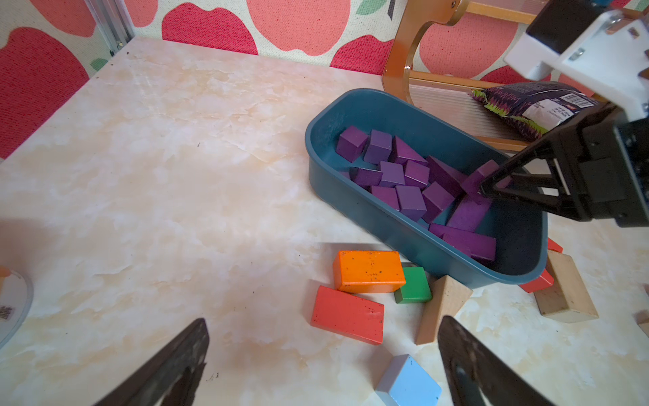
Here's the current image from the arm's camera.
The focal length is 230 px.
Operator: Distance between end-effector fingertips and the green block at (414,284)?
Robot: Measured at the fingertips, my distance to the green block at (414,284) is 15.1 cm.
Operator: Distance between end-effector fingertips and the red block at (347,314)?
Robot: Measured at the fingertips, my distance to the red block at (347,314) is 10.7 cm.
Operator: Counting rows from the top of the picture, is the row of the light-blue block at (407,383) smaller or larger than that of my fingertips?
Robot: The row number is larger for the light-blue block at (407,383).
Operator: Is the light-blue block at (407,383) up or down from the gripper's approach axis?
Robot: In the end effector's frame, pointing straight at the light-blue block at (407,383) requires the gripper to move down.
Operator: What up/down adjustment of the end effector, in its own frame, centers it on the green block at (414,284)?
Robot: The TCP, moving up or down in the gripper frame to center on the green block at (414,284), needs to go 7.7 cm down.
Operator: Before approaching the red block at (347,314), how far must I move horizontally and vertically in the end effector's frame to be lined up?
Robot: The in-plane displacement from the gripper axis to the red block at (347,314) amounts to 2.3 cm right and 8.0 cm down.
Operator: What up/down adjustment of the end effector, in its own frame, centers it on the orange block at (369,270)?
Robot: The up/down offset of the orange block at (369,270) from the tool axis, in the gripper frame, is 5.8 cm down.
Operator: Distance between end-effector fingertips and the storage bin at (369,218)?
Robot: Measured at the fingertips, my distance to the storage bin at (369,218) is 14.3 cm.
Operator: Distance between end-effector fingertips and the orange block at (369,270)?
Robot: Measured at the fingertips, my distance to the orange block at (369,270) is 11.7 cm.
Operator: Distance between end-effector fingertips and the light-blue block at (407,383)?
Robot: Measured at the fingertips, my distance to the light-blue block at (407,383) is 11.5 cm.
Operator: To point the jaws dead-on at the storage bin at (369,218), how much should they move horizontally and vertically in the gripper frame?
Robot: To center the storage bin at (369,218) on the tool axis, the gripper moves 4.8 cm right and 3.1 cm down.
